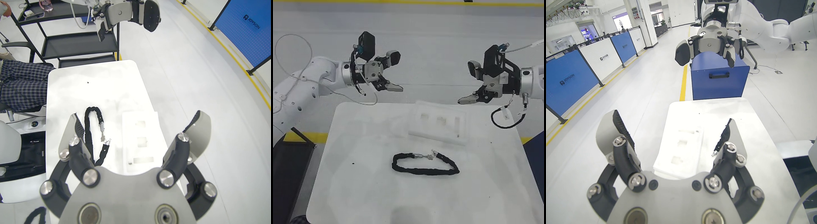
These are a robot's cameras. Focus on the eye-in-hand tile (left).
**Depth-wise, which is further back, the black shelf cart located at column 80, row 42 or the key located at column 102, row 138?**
The black shelf cart.

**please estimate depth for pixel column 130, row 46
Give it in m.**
Approximately 1.80 meters.

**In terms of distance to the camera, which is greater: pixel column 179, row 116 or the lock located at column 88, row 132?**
Pixel column 179, row 116.

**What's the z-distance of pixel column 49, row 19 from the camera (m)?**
Approximately 0.71 meters.

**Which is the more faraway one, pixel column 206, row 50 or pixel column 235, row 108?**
Pixel column 206, row 50.

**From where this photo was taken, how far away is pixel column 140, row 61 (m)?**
Approximately 1.64 meters.

